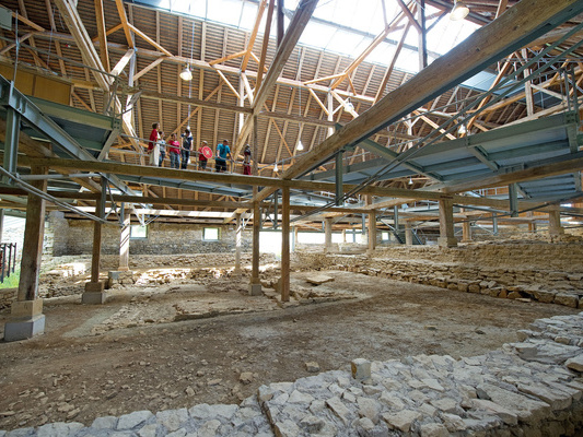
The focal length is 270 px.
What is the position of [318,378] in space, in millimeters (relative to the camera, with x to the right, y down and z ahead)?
(303, 1851, 3085)

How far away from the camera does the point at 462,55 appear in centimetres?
270

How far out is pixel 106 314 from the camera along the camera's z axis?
6.87 metres

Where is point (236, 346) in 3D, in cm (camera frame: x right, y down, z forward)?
(-92, 214, 437)

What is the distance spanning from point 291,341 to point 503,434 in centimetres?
290

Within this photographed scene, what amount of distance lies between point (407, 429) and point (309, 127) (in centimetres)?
1686

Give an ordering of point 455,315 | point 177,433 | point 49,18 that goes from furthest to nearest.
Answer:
point 49,18 > point 455,315 > point 177,433

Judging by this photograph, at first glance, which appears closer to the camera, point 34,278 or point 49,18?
point 34,278

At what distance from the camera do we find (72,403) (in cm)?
278

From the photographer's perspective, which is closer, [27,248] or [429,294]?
[27,248]

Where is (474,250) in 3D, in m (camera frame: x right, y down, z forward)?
(6.51, 1.16, 9.89)

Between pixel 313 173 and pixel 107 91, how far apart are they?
22.7 ft

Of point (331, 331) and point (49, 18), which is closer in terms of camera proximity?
point (331, 331)

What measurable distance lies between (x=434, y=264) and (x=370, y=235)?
421 centimetres

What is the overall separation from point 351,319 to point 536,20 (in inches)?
211

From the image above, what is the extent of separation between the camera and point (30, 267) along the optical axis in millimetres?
5054

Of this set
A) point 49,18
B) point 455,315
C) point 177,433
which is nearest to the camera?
point 177,433

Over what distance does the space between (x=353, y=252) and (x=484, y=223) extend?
989 cm

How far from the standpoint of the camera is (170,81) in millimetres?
13425

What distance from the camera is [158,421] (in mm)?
2418

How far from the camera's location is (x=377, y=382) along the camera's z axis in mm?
3016

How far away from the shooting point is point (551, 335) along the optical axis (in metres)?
4.13

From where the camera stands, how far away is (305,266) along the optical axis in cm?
1940
